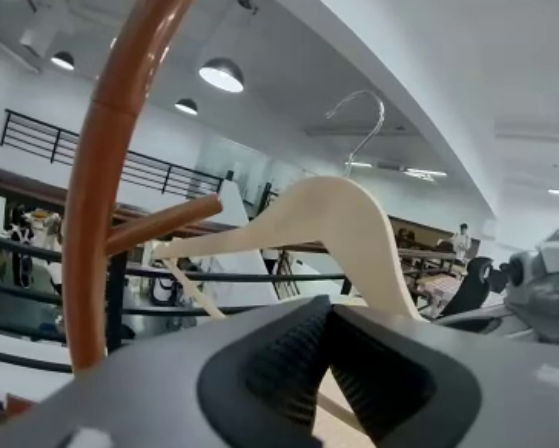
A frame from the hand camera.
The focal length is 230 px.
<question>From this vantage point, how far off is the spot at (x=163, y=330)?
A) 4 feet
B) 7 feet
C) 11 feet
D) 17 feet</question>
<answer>D) 17 feet</answer>
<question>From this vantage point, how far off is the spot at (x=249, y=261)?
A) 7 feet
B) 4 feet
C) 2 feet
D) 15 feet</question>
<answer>D) 15 feet</answer>
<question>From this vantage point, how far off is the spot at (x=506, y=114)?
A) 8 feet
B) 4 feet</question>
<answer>A) 8 feet</answer>
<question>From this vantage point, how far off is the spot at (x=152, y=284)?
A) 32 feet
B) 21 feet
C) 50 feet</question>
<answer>B) 21 feet</answer>
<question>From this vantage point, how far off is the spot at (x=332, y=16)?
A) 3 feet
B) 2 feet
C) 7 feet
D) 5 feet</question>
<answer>A) 3 feet</answer>
